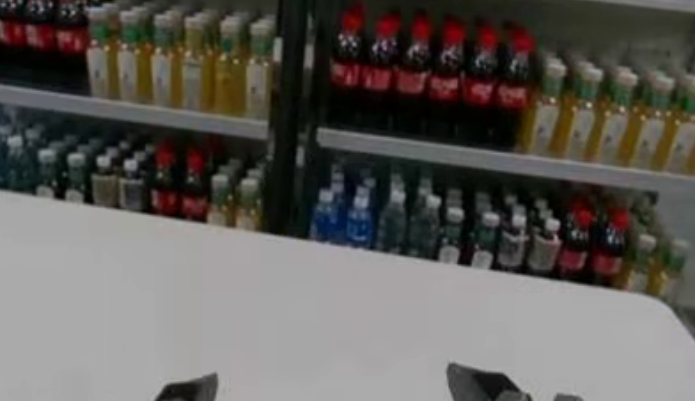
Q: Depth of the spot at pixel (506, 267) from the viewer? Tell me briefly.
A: 1.34 m or so.
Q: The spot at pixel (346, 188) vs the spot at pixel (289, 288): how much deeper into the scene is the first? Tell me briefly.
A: The spot at pixel (346, 188) is farther by 0.94 m.
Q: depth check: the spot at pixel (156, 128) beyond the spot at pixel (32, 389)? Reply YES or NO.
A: YES
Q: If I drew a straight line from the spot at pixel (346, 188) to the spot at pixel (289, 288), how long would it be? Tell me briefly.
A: They're about 0.95 m apart.
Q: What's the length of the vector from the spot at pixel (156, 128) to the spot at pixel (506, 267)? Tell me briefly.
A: They're about 0.97 m apart.
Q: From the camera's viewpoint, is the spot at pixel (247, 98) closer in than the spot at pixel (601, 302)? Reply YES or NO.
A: NO
